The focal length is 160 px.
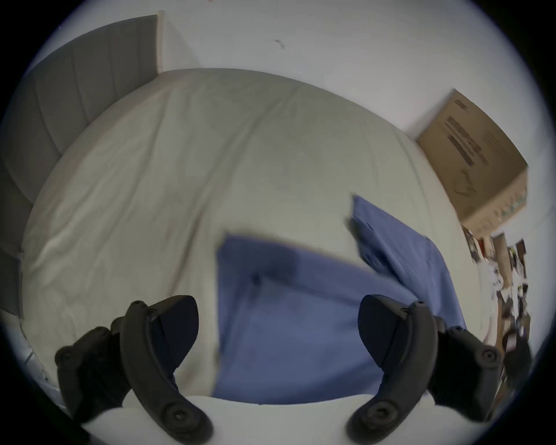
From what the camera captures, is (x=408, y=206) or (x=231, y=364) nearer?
(x=231, y=364)

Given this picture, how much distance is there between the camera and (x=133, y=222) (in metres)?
0.150

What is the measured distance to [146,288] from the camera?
0.125 m

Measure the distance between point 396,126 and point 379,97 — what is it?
8.94 inches

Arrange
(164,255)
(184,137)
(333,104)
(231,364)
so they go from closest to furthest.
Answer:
(231,364) → (164,255) → (184,137) → (333,104)

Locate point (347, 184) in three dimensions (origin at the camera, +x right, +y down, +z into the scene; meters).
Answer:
(0.121, -0.068, 0.267)

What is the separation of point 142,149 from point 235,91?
12.52 inches

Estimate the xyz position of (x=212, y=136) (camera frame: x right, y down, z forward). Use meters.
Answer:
(-0.113, -0.149, 0.244)

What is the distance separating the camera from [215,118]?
27.4 cm

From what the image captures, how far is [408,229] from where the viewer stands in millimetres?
255

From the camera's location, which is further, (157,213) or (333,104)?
(333,104)

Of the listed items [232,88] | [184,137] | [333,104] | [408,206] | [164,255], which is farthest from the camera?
[333,104]

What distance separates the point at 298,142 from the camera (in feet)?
0.950

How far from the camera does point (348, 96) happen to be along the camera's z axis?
1.998 feet

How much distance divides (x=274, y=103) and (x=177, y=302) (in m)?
0.462

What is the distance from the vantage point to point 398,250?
0.225 m

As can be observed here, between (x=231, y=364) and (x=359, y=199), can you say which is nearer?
(x=231, y=364)

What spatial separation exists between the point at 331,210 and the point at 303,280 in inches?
4.46

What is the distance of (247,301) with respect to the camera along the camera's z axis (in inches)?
5.68

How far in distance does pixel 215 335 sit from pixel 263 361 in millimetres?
52

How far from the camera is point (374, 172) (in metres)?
0.315

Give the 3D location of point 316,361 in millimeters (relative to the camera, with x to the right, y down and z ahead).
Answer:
(41, 148, 133)

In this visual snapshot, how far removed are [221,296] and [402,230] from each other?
1.016 ft
